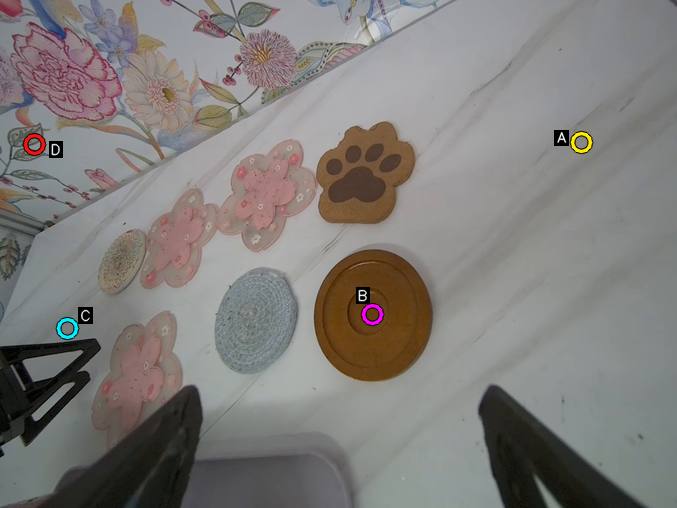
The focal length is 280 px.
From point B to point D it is 27.4 inches.
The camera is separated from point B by 10.2 inches.
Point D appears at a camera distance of 20.4 inches.
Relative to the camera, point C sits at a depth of 18.7 inches.
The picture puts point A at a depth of 9.4 inches.
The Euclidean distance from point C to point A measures 28.6 inches.
